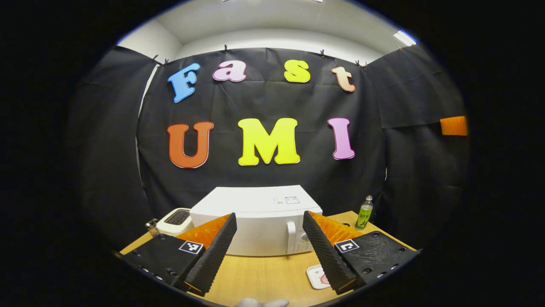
[request] What is the Euclidean distance between the vertical white handle at pixel (291, 237) and the white toaster at pixel (173, 221)? Roughly is fine.
[reply] 0.43 meters.
[request] Let me know the depth of the vertical white handle at pixel (291, 237). Roughly is fine.
[reply] 0.33 meters.
[request] What is the depth value of the white microwave oven at pixel (255, 221)? Roughly is fine.
[reply] 0.33 meters.
[request] Tell me: the surface at (318, 159) or the white toaster at pixel (173, 221), which is nearer the camera?
[reply] The white toaster at pixel (173, 221).
